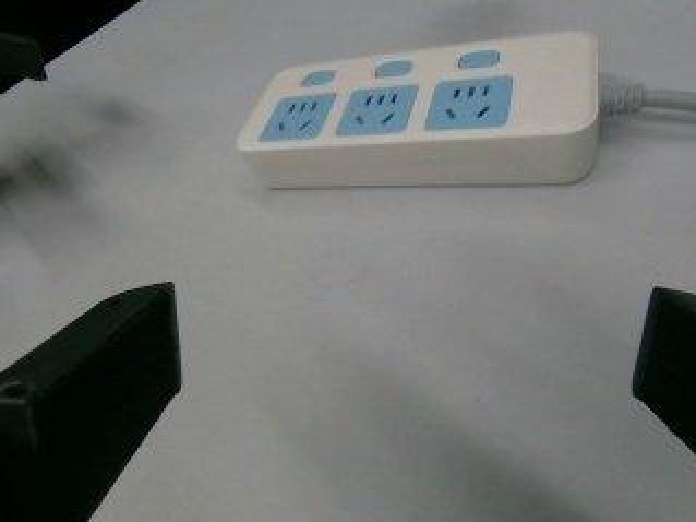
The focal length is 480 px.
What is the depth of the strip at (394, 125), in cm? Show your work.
Physical size ≈ 18.3 cm
Edges: (236, 142), (646, 98)
Size in the image = √((646 − 236)² + (142 − 98)²) = 412 px
Depth = focal length × physical size ÷ size in the image = 480 × 18.3 ÷ 412 = 21.3 cm
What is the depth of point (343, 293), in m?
0.198
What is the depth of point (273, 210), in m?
0.243
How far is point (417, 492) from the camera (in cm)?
14.6
